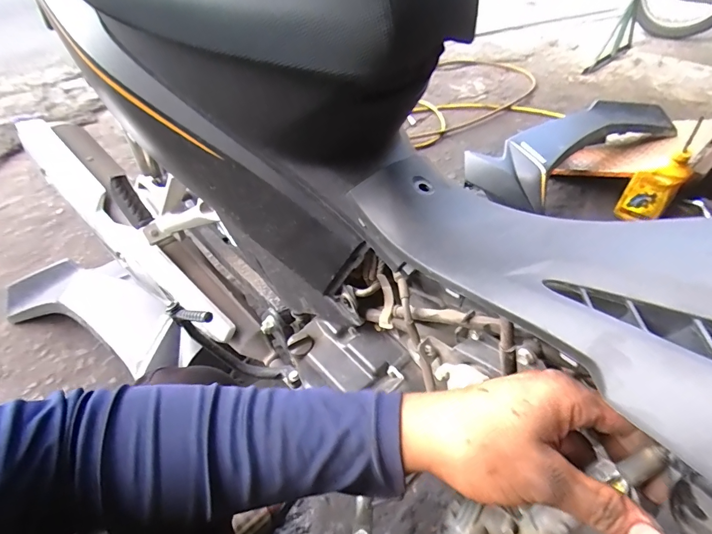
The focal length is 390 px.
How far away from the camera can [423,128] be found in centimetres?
165.4

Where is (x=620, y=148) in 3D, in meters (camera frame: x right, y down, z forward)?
(0.865, -0.387, 1.282)

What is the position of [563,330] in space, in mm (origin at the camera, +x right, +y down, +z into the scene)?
(115, 35, 218)

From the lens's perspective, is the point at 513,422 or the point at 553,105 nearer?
the point at 513,422

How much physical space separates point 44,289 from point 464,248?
38.82 inches

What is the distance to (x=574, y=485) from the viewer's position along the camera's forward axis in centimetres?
19.4

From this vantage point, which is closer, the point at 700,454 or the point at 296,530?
the point at 700,454

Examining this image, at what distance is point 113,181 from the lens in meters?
0.56

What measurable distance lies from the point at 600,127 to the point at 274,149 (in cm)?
117.4

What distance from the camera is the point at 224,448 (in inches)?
9.26

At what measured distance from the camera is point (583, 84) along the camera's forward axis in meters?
1.82

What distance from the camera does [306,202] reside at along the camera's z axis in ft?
1.24

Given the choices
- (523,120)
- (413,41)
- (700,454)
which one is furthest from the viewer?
(523,120)

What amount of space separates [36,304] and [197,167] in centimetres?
77.9

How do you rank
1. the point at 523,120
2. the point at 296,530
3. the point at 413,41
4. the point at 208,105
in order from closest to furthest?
1. the point at 413,41
2. the point at 208,105
3. the point at 296,530
4. the point at 523,120

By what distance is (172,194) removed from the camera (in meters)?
0.55

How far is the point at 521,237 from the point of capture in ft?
0.93

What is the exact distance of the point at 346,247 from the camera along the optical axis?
0.38 metres

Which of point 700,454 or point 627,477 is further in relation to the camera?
point 627,477

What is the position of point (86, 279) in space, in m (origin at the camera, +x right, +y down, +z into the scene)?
(-0.606, 0.029, 0.883)

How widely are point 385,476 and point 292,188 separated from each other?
25.8 centimetres

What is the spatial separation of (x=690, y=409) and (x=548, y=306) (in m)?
0.08

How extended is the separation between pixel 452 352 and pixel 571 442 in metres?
0.12
